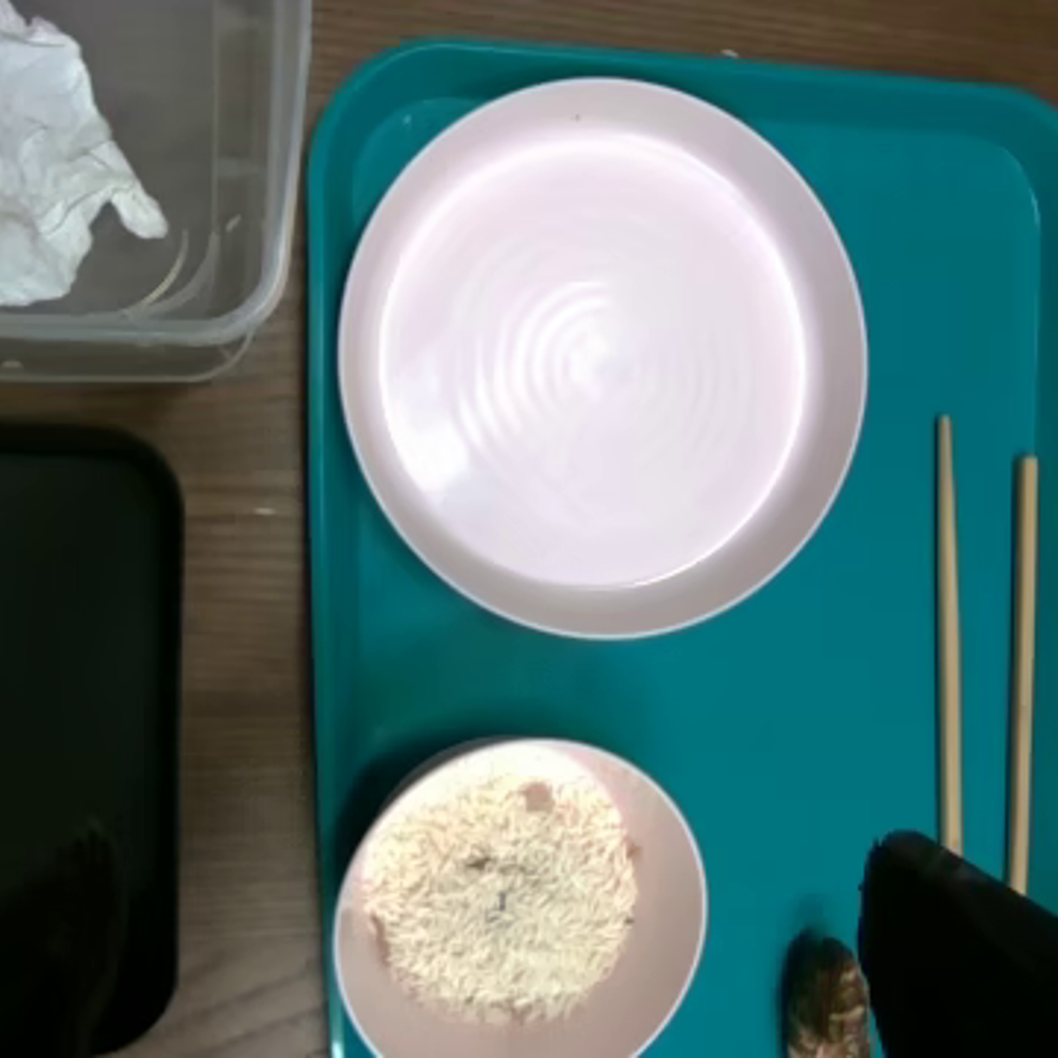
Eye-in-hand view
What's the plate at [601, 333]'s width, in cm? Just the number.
18.5
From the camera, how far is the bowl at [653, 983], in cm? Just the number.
32.1
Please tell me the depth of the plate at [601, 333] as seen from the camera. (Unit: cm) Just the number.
33.3
